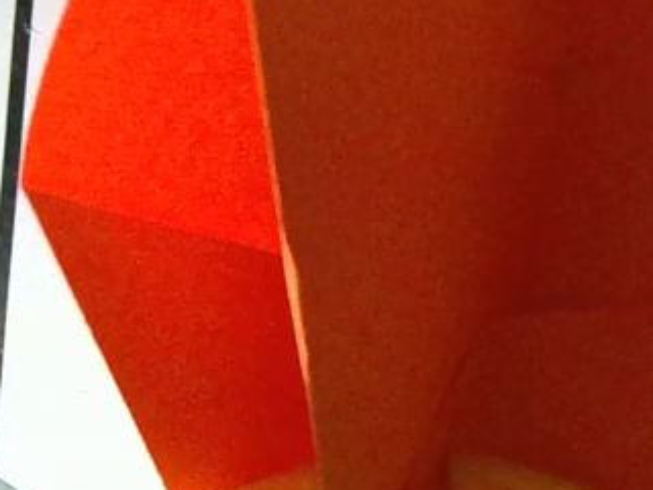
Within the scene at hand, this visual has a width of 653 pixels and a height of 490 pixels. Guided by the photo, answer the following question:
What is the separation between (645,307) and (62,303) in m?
0.096

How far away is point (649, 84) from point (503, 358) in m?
0.033

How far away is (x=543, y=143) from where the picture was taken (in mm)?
83

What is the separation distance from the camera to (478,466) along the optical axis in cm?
8.6

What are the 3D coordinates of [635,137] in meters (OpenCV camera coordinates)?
(0.032, -0.011, 0.080)

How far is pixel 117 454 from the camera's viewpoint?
5.51 inches

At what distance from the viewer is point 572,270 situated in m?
0.084

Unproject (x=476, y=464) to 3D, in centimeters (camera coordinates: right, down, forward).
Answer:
(1.6, 2.3, 8.6)

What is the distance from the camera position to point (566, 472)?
0.288ft

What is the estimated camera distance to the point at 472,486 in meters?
0.081

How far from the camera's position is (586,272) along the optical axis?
0.084 metres

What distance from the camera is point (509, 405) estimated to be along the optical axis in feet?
0.290

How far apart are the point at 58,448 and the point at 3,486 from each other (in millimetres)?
20

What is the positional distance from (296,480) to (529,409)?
0.086 feet

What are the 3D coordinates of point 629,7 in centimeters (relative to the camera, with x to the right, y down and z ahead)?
(3.1, -2.4, 7.8)

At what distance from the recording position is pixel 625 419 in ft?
0.277

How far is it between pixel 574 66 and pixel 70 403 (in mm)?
104
